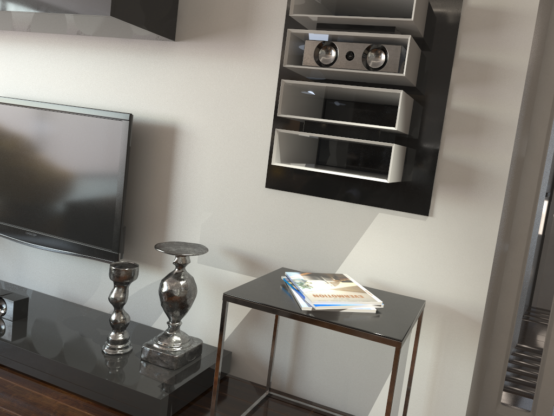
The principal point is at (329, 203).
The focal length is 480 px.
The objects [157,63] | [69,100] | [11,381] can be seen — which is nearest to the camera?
[11,381]

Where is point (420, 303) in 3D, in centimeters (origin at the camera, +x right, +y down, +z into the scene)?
(33, 37, 174)

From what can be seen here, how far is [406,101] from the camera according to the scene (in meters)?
1.68

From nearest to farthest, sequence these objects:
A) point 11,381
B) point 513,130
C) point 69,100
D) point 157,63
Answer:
1. point 513,130
2. point 11,381
3. point 157,63
4. point 69,100

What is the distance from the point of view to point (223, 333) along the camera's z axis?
158cm

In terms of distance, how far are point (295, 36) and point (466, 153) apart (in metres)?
0.77

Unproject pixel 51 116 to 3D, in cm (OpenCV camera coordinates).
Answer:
(-132, -41, 226)

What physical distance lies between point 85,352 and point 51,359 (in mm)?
125

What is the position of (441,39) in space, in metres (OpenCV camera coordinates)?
(0.41, -0.60, 1.75)

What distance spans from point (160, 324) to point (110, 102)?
1.10m

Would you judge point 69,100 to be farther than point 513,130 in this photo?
Yes

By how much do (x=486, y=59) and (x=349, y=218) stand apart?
0.78 metres

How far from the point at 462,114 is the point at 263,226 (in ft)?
3.07

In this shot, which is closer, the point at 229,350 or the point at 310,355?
the point at 310,355

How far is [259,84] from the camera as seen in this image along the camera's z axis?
203 centimetres

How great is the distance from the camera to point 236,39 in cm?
205

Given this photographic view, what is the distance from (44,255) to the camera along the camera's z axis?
252cm

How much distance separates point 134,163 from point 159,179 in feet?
0.53

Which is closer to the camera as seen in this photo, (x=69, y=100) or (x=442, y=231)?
(x=442, y=231)

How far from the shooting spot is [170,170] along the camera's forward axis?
2.21 meters

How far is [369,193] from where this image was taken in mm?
1881

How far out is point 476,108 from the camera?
5.69 ft

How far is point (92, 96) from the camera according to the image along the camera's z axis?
92.2 inches
